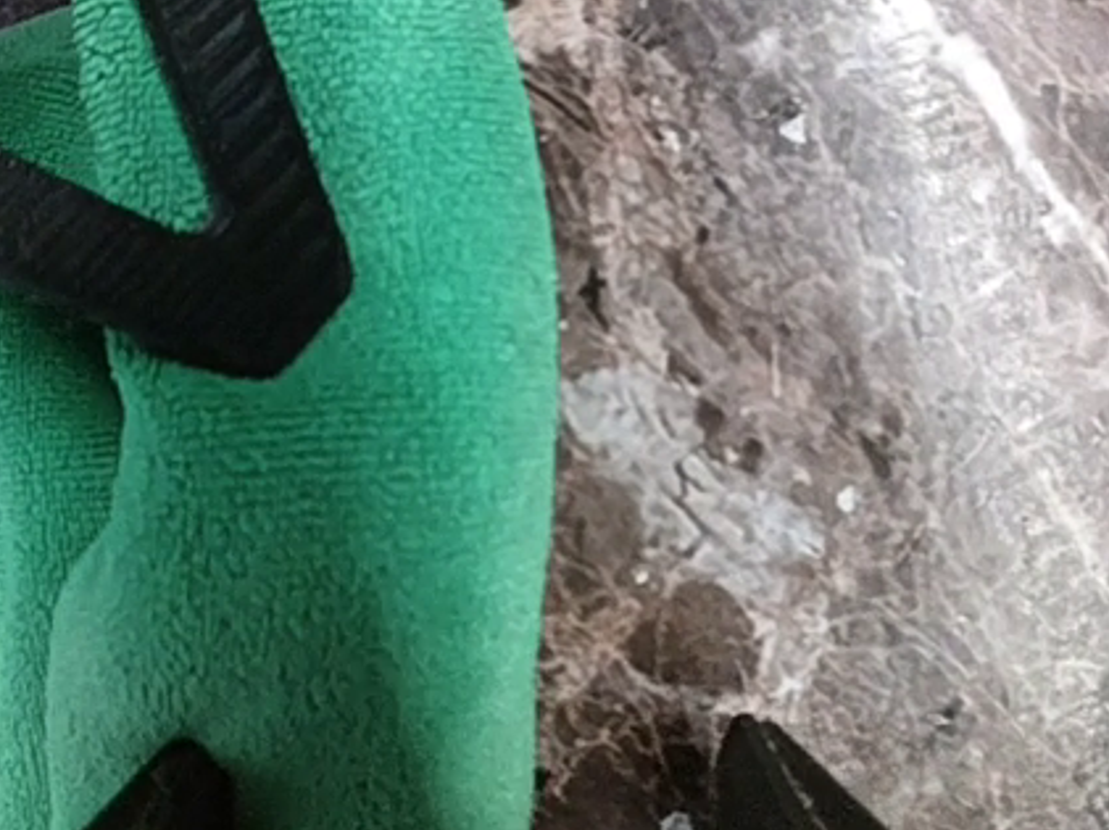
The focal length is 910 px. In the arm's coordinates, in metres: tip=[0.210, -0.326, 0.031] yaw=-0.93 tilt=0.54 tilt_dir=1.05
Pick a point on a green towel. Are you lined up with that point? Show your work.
Green towel: at (293, 533)
Where the gripper would land: (476, 777)
Offset right in the picture: about -0.013 m
Offset up in the picture: about 0.031 m
Picture right, in the arm's axes = (cos(yaw), sin(yaw)) = (cos(-0.93), sin(-0.93)) = (0.598, -0.802)
Picture up, in the arm's axes = (-sin(yaw), cos(yaw)) = (0.802, 0.598)
Move = offset right * picture right + offset up * picture up = -0.013 * (0.598, -0.802) + 0.031 * (0.802, 0.598) = (0.017, 0.029) m
Goal = tip + move = (0.210, -0.326) + (0.017, 0.029) = (0.227, -0.297) m
Length of the move = sqrt(0.017^2 + 0.029^2) = 0.034 m
Lined up (within 0.02 m)? 0.034 >= 0.02, so no
